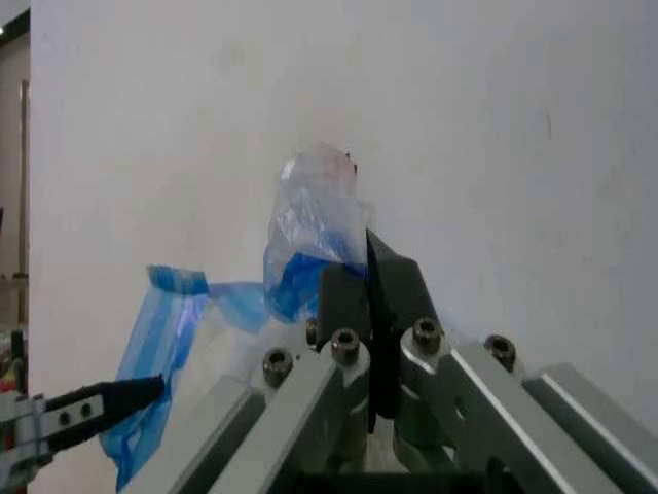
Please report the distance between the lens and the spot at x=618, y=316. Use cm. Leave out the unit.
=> 33.9
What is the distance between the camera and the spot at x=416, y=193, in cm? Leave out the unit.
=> 42.8
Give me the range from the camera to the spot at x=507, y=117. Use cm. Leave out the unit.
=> 38.9
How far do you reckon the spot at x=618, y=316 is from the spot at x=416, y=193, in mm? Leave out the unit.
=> 230
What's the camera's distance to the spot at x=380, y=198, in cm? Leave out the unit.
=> 44.7
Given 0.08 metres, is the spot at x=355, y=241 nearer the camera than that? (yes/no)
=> no
